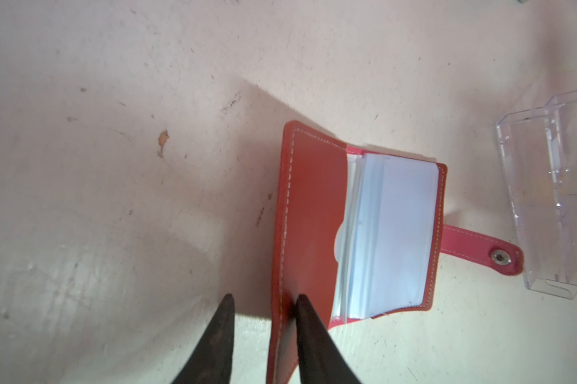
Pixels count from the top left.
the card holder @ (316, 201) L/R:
Right.
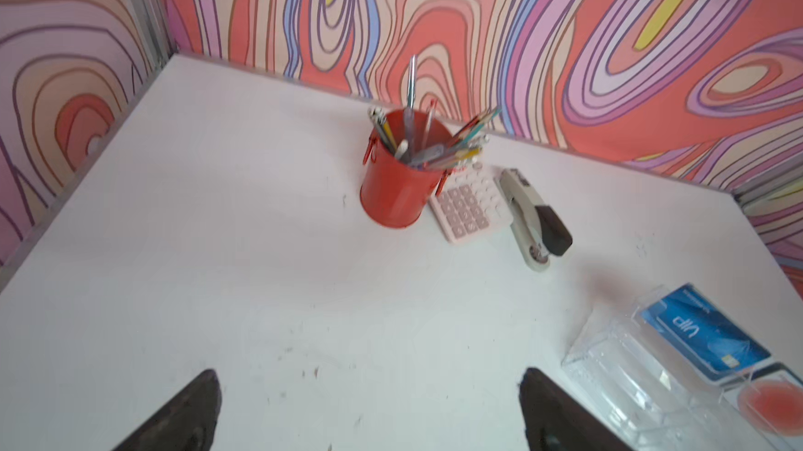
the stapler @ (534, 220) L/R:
Right.
